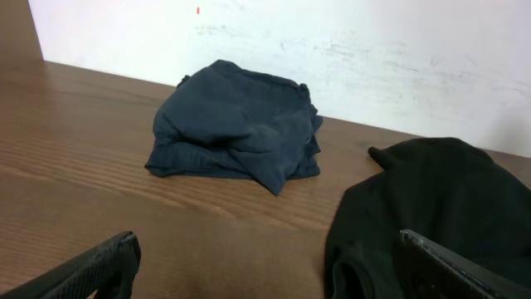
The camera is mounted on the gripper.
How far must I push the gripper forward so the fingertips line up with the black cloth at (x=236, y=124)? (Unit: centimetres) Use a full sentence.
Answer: In the gripper's forward direction, the gap from the tips to the black cloth at (x=236, y=124) measures 25.2 centimetres.
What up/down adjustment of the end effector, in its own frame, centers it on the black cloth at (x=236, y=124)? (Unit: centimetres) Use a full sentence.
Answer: The TCP, moving up or down in the gripper's own frame to center on the black cloth at (x=236, y=124), needs to go 5.0 centimetres down.
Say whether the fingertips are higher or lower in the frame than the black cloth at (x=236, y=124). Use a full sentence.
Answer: The fingertips are lower in the frame.
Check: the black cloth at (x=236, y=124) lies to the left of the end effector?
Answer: yes
